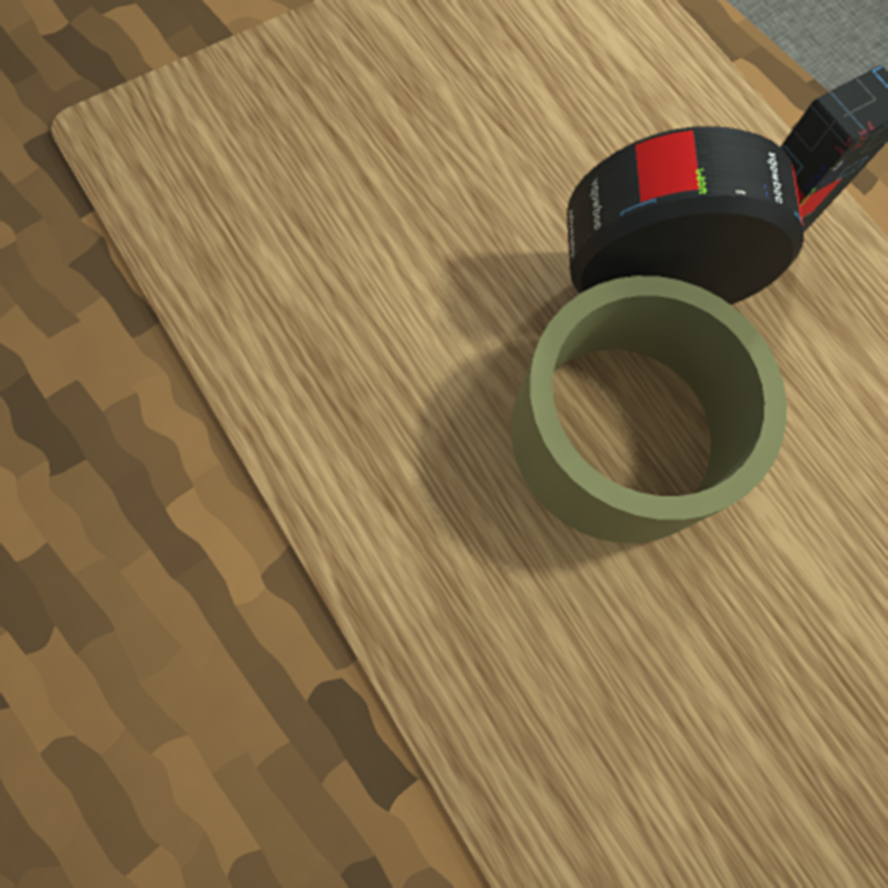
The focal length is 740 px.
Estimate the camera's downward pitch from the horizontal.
73 deg
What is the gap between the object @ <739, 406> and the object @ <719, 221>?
0.5 centimetres
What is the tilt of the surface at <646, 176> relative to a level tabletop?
35 deg
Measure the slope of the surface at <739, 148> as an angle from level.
8 deg
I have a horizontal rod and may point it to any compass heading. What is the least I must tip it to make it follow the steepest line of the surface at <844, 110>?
0 deg
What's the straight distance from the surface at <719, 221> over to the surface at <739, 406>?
7.2 centimetres
